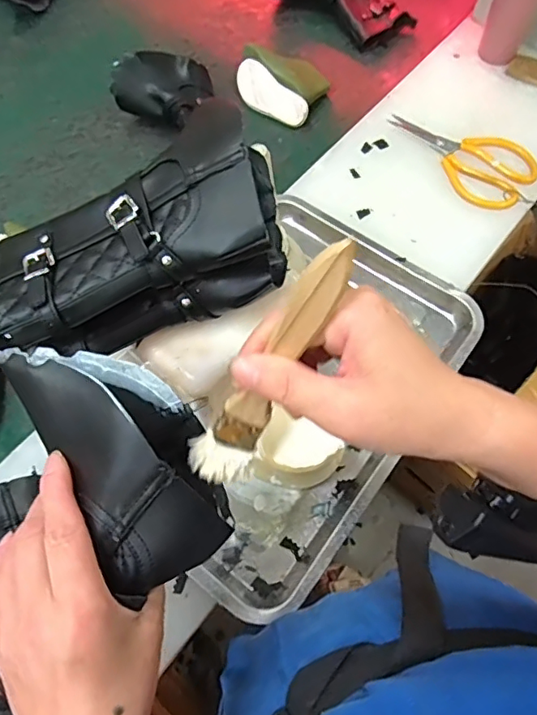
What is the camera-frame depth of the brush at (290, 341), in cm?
24.1
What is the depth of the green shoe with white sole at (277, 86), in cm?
77.5
